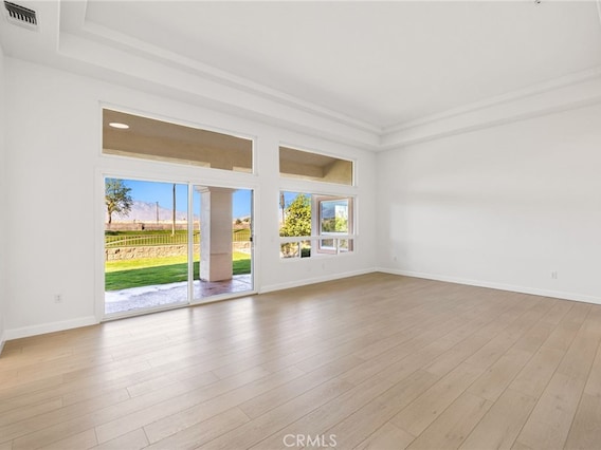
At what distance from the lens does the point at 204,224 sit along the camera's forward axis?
5.18m

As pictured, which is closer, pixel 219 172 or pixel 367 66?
pixel 367 66

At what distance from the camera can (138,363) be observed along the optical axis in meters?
2.81

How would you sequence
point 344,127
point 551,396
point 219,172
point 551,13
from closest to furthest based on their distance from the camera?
point 551,396 < point 551,13 < point 219,172 < point 344,127

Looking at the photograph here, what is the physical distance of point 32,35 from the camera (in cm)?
307

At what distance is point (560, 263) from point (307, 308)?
14.4 feet

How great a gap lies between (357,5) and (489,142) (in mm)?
4259

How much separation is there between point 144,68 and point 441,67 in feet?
13.4

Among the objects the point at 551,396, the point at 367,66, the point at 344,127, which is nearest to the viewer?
the point at 551,396

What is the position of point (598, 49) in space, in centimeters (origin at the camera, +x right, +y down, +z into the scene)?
(384, -227, 382)

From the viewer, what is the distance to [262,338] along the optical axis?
340cm

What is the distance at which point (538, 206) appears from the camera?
208 inches

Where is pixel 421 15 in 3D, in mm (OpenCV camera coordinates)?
(1308, -2265, 3220)

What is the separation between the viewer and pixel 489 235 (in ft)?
19.3

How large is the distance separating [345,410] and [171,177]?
394 cm

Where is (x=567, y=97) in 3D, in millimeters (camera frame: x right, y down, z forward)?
(4224, -2015, 4686)

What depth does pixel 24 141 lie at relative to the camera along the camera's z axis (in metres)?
3.52

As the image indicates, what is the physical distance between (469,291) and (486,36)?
164 inches

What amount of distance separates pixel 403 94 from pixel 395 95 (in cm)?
14

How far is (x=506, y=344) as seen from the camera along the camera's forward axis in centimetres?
317

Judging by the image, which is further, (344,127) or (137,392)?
(344,127)

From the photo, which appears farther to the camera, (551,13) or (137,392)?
(551,13)

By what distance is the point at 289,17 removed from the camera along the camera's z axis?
10.8 feet
